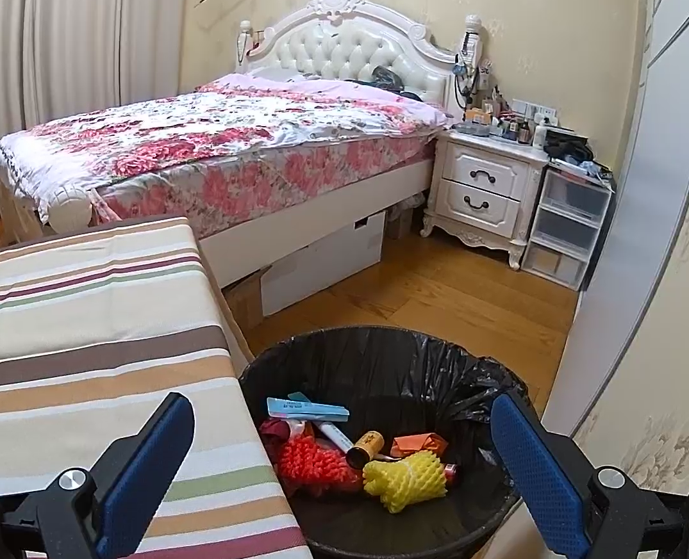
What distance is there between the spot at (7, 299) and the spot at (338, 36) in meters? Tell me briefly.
approx 2.49 metres

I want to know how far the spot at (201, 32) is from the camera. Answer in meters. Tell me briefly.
The camera is 2.88 metres from the spot at (201, 32).

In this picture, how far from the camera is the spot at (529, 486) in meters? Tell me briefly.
Close to 0.08 metres.

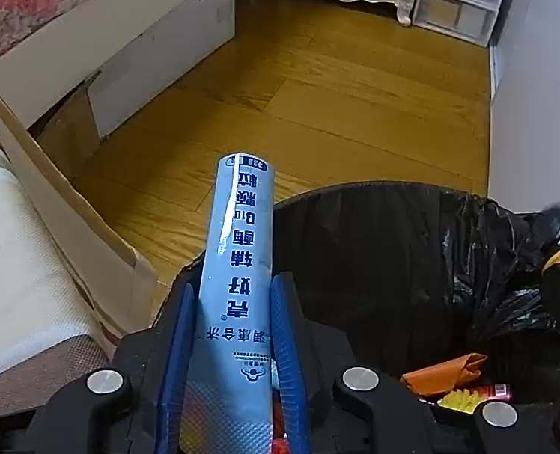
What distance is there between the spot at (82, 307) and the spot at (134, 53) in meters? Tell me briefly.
approx 1.04 metres

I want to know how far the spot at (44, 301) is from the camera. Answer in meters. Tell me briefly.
The camera is 0.14 metres from the spot at (44, 301).

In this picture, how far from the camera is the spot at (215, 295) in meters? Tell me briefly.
Close to 0.12 metres.

